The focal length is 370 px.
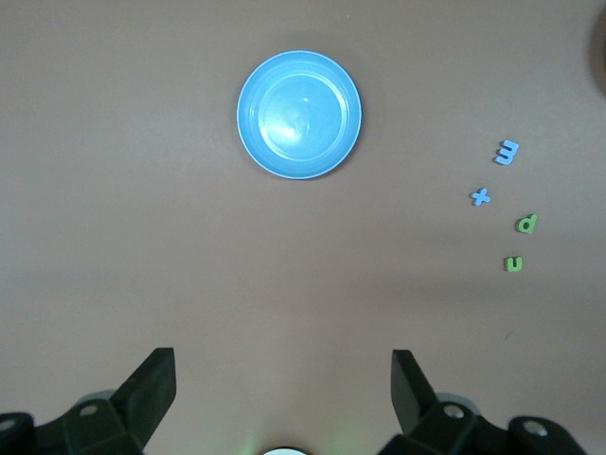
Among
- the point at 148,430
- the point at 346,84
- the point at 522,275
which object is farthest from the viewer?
the point at 522,275

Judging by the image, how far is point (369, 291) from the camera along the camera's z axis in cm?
64.3

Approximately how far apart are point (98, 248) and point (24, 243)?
14.3 centimetres

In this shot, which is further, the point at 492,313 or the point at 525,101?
the point at 492,313

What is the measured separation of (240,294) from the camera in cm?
65.9

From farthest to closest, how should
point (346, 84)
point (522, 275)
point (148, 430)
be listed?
point (522, 275), point (346, 84), point (148, 430)

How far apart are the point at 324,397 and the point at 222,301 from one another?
258mm

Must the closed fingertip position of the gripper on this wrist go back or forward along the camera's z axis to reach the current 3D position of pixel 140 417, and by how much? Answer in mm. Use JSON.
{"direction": "back", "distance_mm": 43}

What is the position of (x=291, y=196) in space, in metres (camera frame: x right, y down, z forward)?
(-0.025, -0.059, 0.628)

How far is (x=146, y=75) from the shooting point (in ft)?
2.02

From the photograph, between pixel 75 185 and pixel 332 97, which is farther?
pixel 75 185

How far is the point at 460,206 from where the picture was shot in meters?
0.61

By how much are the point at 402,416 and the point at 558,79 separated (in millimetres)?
649

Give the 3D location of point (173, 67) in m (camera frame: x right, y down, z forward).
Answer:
(-0.221, -0.274, 0.610)

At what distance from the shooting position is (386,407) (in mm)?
673

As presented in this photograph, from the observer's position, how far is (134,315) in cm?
68.0

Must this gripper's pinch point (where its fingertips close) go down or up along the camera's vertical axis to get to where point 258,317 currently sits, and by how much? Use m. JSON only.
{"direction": "down", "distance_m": 0.092}

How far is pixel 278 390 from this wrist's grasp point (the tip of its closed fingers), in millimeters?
570

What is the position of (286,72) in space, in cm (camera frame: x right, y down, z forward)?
(-3.2, -25.7, 59.2)

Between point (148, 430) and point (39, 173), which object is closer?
point (148, 430)

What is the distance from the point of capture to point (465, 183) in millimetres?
606

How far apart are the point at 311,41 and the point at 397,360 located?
57.2 centimetres

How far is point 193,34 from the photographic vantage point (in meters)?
0.60

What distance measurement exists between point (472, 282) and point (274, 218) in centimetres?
35.7

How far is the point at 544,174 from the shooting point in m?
0.59

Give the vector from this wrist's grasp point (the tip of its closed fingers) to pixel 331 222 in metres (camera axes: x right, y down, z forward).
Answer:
(0.055, -0.078, 0.465)

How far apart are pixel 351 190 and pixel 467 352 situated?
1.159 ft
